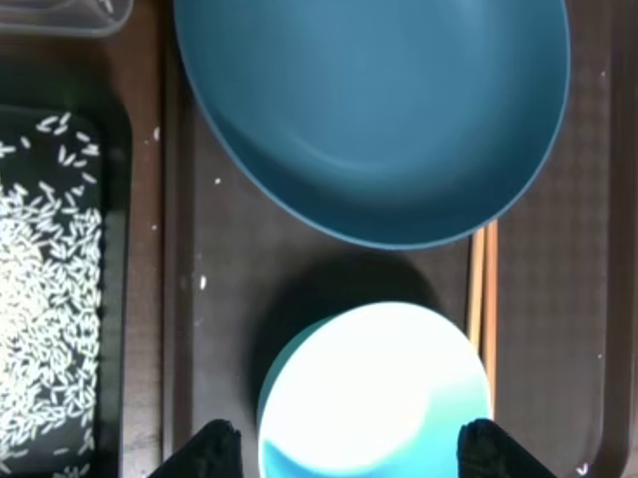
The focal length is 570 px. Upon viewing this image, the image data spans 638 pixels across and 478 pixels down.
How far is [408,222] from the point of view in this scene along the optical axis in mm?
277

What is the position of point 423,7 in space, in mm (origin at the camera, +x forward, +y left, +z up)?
(309, -58, 127)

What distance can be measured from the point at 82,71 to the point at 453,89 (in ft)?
0.621

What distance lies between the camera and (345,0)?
293 mm

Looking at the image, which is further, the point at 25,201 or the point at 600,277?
the point at 600,277

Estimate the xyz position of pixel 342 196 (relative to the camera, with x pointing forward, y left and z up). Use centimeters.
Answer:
(28.7, -1.2, 2.1)

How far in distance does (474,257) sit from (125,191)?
7.54 inches

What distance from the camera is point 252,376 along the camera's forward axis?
279 mm

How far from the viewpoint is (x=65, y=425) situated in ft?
0.816

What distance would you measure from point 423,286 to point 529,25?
5.97 inches

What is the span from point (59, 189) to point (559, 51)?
0.827 feet

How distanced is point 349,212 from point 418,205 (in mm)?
39

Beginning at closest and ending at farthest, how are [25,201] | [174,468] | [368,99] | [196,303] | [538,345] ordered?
[174,468] → [25,201] → [196,303] → [368,99] → [538,345]

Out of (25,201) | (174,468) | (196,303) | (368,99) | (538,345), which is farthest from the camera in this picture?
(538,345)

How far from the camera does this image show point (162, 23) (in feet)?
0.862

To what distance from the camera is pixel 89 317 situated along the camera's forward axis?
252 millimetres

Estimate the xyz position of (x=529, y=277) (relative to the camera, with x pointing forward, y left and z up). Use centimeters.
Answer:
(34.2, -13.0, -2.4)

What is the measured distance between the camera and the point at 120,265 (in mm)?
252

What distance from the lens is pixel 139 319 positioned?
26.0 cm

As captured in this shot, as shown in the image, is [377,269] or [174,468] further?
[377,269]

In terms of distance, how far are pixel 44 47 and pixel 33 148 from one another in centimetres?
4.3

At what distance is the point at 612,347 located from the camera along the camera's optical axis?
0.365m

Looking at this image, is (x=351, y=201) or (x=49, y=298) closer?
(x=49, y=298)
